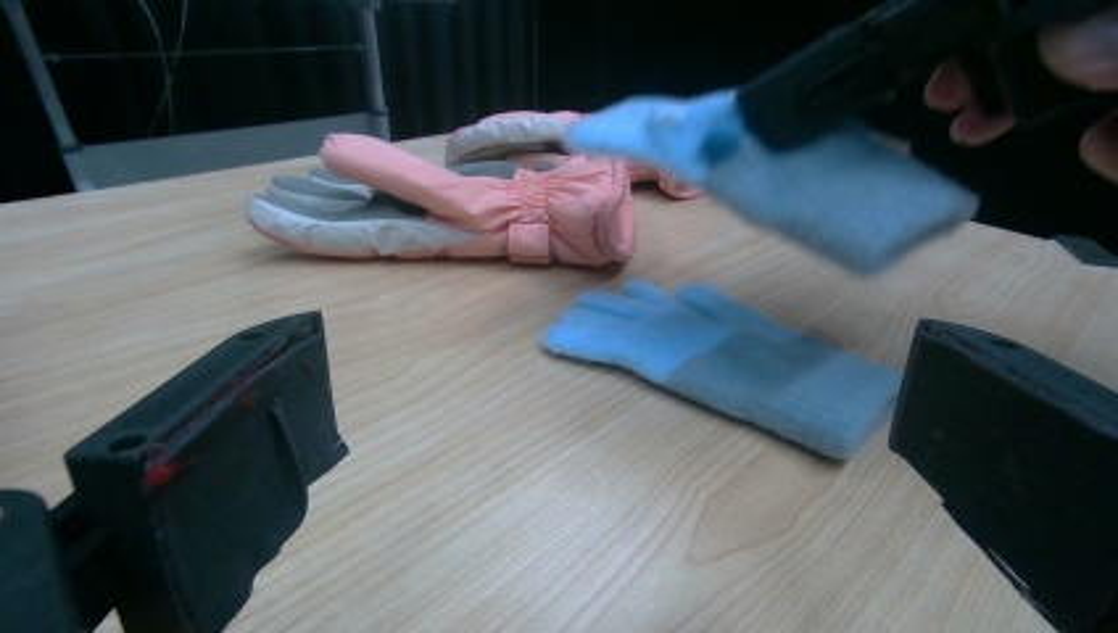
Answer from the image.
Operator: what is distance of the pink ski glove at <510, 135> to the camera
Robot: 409 mm
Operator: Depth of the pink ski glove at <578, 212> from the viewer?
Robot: 281 mm
